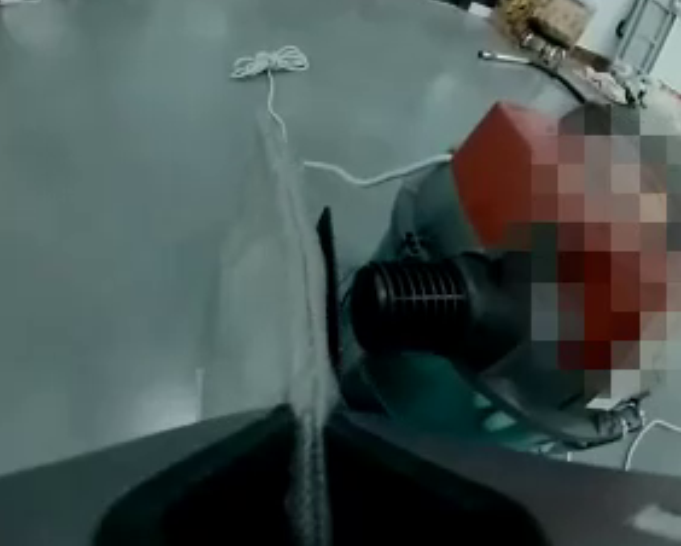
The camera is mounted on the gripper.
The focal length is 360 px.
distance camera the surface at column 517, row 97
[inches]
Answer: 58.0 in
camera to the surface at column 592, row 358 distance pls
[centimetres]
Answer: 20.6 cm
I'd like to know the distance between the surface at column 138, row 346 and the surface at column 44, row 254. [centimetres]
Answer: 25.4 cm
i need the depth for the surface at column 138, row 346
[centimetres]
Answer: 48.6 cm
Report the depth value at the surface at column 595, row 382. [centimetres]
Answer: 20.8 cm
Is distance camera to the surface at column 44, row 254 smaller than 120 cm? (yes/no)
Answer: yes
